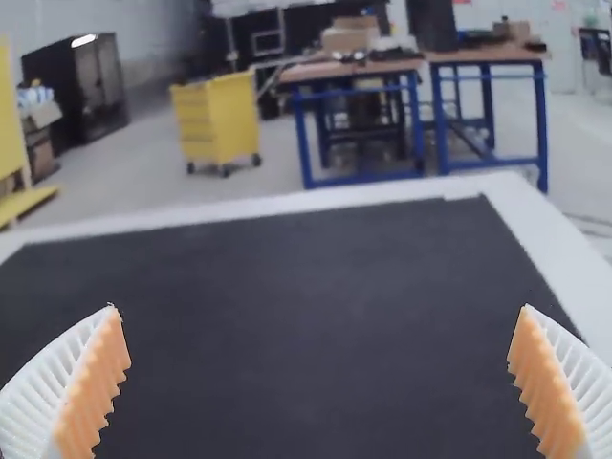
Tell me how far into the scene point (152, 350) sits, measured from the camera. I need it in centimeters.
59.3 centimeters.
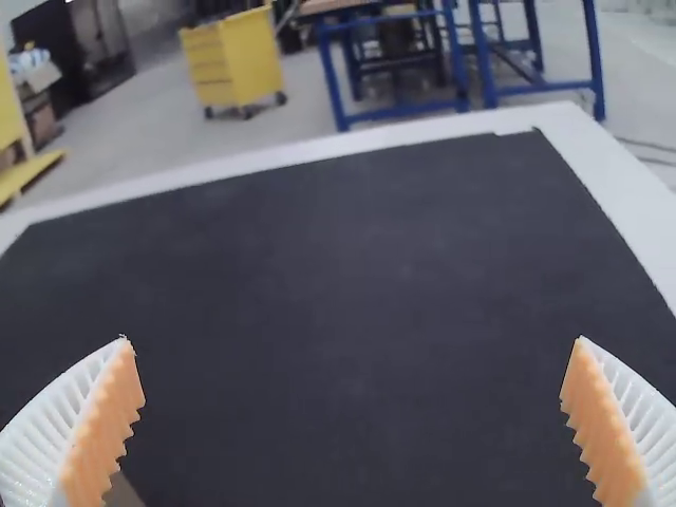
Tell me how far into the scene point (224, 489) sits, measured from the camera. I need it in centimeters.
39.3 centimeters.
